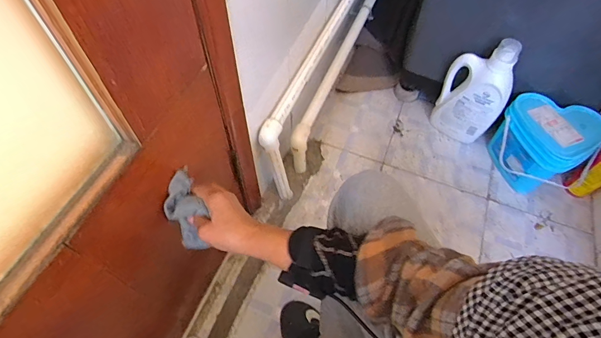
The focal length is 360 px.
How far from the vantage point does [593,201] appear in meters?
1.007

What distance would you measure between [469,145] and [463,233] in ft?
0.965

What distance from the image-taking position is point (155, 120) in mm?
435

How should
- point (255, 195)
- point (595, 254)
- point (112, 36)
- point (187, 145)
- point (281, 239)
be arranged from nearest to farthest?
point (112, 36), point (281, 239), point (187, 145), point (255, 195), point (595, 254)

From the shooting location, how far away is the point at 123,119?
38.7cm

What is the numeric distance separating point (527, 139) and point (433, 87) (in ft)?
0.994

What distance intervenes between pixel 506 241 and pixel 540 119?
1.082 ft

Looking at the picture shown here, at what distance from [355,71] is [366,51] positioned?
8.1 cm

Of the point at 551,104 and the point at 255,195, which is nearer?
the point at 255,195

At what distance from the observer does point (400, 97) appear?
1197 millimetres

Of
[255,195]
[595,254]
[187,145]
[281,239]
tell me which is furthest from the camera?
[595,254]

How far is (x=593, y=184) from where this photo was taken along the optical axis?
977mm

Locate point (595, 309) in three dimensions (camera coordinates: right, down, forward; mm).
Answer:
(168, 80, 202)

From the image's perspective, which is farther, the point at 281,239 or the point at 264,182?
the point at 264,182

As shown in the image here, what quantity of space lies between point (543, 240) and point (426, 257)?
76.6 cm

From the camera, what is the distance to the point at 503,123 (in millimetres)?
1008

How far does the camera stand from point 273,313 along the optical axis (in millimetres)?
828

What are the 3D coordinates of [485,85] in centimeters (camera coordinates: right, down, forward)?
(48.5, -21.9, 94.0)

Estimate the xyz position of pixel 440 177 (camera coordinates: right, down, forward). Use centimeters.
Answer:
(40.5, 2.5, 103.5)

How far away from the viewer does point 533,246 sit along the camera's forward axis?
3.061 ft

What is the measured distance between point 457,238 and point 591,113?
0.486m

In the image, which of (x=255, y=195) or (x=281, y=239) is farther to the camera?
(x=255, y=195)

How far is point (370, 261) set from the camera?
402 millimetres
